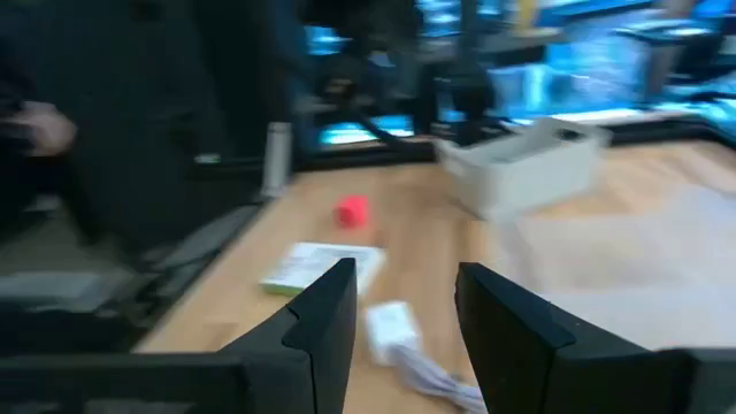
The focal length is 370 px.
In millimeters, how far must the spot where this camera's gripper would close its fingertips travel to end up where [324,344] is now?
48

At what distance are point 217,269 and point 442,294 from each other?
0.299 meters

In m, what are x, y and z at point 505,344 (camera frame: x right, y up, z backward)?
(0.026, -0.027, -0.074)

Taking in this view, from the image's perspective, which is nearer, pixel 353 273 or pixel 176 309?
pixel 353 273

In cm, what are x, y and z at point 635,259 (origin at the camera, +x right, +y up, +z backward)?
(26.7, -5.0, -38.1)

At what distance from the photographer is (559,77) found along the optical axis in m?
3.203

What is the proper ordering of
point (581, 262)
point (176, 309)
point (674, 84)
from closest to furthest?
point (581, 262) → point (176, 309) → point (674, 84)

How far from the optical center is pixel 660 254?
38.2 centimetres

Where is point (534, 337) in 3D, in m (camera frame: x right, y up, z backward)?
(0.027, -0.022, -0.063)

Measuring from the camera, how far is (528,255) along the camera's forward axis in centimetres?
41.7

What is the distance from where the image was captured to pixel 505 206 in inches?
18.93

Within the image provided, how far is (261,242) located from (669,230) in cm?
51.3

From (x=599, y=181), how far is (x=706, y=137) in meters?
0.249

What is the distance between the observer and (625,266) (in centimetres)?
37.5

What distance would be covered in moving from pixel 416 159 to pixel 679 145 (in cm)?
43.9

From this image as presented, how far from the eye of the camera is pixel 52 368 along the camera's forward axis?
3.5 cm

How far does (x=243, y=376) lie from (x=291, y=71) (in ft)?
2.451

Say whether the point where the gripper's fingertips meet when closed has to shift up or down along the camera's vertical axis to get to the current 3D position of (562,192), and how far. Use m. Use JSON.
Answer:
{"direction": "up", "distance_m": 0.042}

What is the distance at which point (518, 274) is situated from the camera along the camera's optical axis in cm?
39.1

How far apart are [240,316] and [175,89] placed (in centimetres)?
70.4

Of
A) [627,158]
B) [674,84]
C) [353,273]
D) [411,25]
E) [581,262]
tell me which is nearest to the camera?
[353,273]

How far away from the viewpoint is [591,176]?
0.512 m

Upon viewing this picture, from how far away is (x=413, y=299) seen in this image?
1.254 ft

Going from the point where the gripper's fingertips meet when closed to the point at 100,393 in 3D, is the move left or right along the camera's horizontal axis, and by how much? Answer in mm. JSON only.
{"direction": "left", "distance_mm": 37}

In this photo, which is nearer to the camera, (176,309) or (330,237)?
(176,309)

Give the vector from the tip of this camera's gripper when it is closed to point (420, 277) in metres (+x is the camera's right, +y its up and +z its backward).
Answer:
(0.039, -0.056, -0.304)

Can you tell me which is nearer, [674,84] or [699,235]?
[699,235]
